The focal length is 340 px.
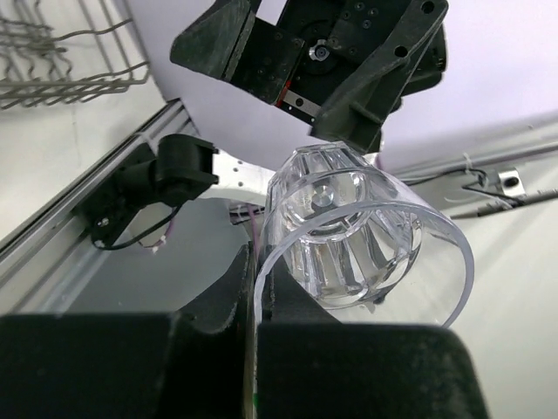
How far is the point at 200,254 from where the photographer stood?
68.0 centimetres

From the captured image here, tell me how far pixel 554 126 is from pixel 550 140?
0.173ft

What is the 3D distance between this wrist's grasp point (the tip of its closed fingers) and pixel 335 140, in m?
0.09

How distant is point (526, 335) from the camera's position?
1057 millimetres

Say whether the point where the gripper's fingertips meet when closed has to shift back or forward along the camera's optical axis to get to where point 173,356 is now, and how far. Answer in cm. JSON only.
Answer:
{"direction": "back", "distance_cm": 11.2}

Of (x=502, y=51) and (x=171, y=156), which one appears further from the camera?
(x=502, y=51)

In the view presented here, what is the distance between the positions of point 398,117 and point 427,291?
25.47 inches

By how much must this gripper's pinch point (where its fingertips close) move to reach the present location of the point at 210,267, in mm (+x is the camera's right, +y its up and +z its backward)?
(-133, -97, -556)

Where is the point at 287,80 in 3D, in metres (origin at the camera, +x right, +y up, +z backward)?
(0.007, 0.094, -0.244)

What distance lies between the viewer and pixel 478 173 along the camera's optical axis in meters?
0.68

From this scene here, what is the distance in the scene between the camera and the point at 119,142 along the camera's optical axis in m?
0.54

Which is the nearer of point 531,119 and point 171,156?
point 171,156

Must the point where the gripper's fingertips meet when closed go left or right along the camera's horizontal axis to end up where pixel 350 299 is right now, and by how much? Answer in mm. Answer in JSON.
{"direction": "right", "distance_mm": 39}

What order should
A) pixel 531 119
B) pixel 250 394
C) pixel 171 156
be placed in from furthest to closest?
pixel 531 119
pixel 171 156
pixel 250 394

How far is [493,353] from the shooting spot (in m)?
1.12

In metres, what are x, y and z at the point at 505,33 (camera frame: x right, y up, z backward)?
(0.406, 0.318, -0.602)

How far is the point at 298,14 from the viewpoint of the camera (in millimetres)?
239

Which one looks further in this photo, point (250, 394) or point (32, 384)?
point (250, 394)

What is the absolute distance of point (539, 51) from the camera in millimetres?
616

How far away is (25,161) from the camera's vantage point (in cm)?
38.2

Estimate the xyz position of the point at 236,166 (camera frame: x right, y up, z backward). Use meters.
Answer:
(-0.060, 0.066, -0.499)

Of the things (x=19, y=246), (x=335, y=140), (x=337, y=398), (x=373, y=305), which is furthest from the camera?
(x=19, y=246)

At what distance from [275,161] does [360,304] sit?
2.183ft

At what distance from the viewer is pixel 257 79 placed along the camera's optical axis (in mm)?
247

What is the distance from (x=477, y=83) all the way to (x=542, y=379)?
3.651 ft

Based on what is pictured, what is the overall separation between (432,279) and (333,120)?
0.307ft
